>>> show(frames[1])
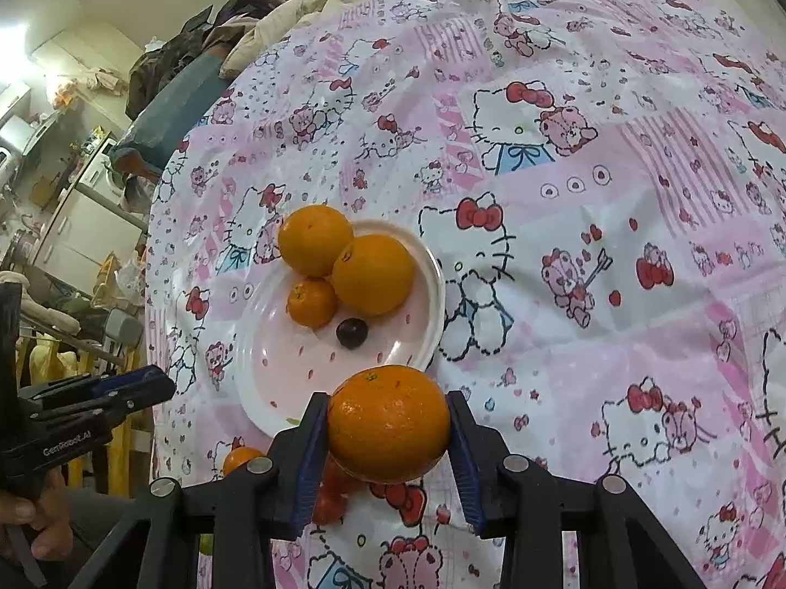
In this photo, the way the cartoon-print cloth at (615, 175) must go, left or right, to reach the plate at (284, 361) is left.
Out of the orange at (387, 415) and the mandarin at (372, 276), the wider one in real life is the mandarin.
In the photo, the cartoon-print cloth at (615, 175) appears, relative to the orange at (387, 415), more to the right.
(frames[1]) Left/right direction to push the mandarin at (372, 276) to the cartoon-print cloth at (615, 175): right.
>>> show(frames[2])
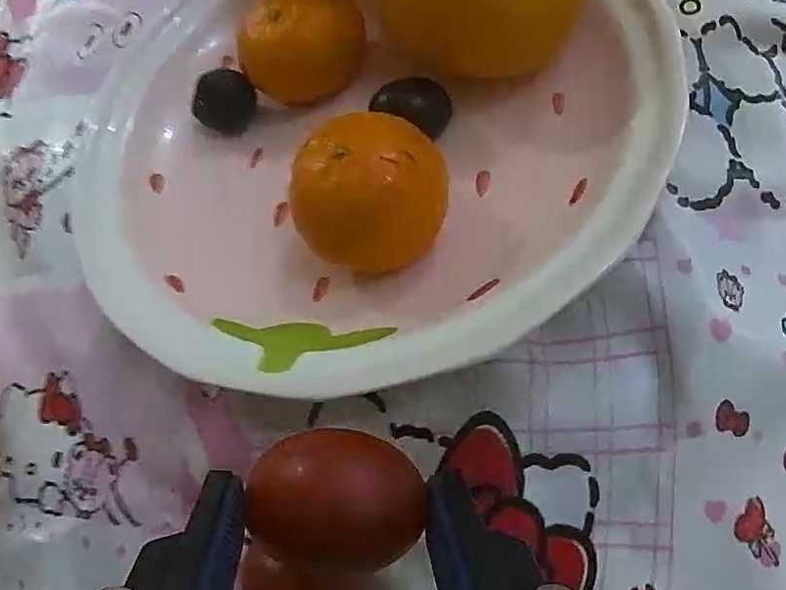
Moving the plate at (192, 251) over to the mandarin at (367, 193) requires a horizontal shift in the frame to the right.
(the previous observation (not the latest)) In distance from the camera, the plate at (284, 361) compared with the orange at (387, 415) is farther.
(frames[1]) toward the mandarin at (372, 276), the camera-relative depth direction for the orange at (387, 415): farther
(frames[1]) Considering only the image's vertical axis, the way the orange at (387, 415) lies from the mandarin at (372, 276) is down.
